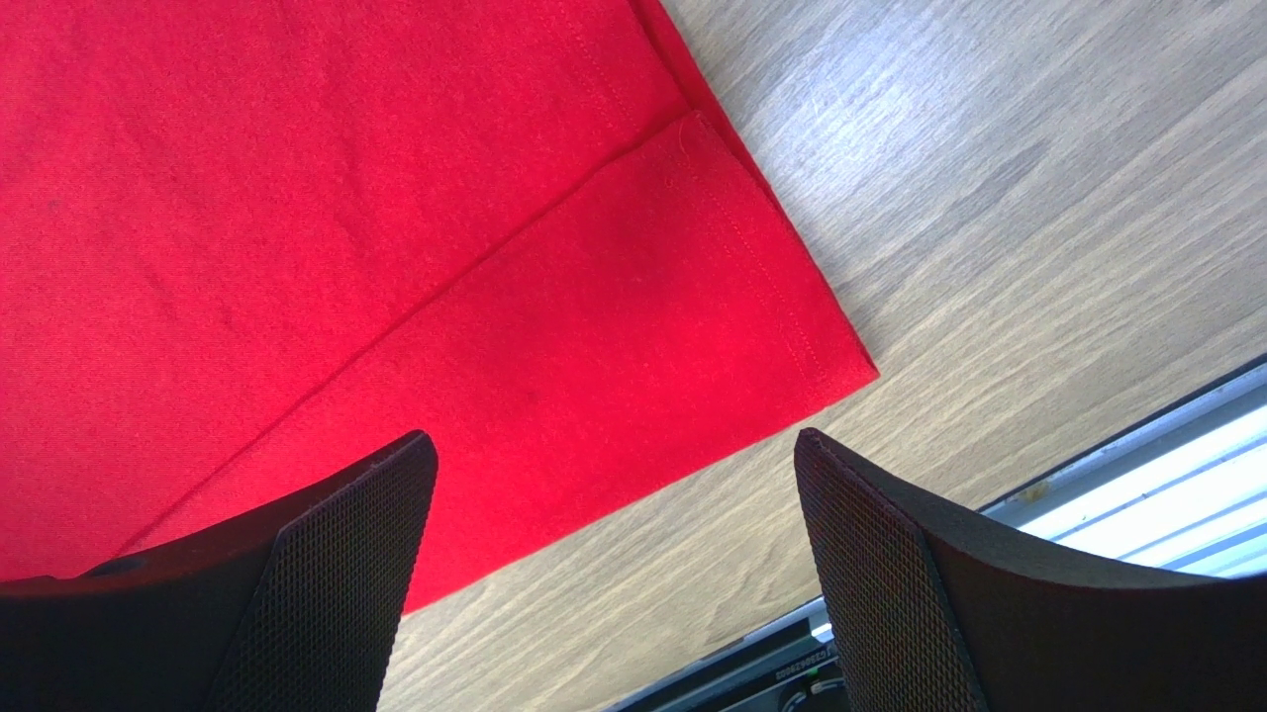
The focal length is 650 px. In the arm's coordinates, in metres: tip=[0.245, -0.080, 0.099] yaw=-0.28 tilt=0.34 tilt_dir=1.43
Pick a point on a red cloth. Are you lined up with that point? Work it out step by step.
Red cloth: pixel (389, 216)
Spot straight below the gripper: (634, 292)
Gap right in the picture: about -0.082 m
Gap up in the picture: about 0.028 m
Picture right, in the arm's axes = (cos(yaw), sin(yaw)) = (cos(-0.28), sin(-0.28)) = (0.961, -0.276)
Picture up, in the arm's axes = (-sin(yaw), cos(yaw)) = (0.276, 0.961)
Move = gap right * picture right + gap up * picture up = -0.082 * (0.961, -0.276) + 0.028 * (0.276, 0.961) = (-0.071, 0.050) m
New position = tip + move = (0.245, -0.080) + (-0.071, 0.050) = (0.174, -0.030) m
Distance to move = sqrt((-0.071)^2 + 0.050^2) = 0.087 m
Lined up (within 0.02 m)? 0.087 >= 0.02, so no
